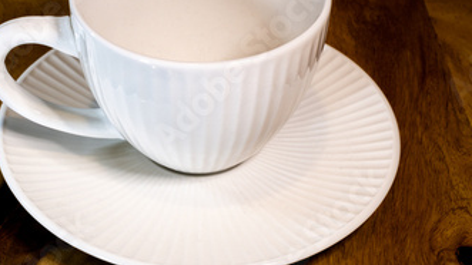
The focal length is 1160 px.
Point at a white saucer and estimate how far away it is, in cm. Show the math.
Location: (207, 207)
Endpoints: (10, 187), (395, 173)
Size in the image = √((395 − 10)² + (187 − 173)²) = 385 px
Real size ≈ 12.7 cm
Distance = focal length × real size / size in the image = 1160 × 12.7 / 385 = 38.3 cm
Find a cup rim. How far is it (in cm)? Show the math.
Location: (217, 63)
Endpoints: (69, 3), (328, 6)
Size in the image = √((328 − 69)² + (6 − 3)²) = 259 px
Real size ≈ 7.9 cm
Distance = focal length × real size / size in the image = 1160 × 7.9 / 259 = 35.4 cm
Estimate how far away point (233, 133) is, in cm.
36.3
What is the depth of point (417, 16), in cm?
48.4
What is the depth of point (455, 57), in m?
0.462
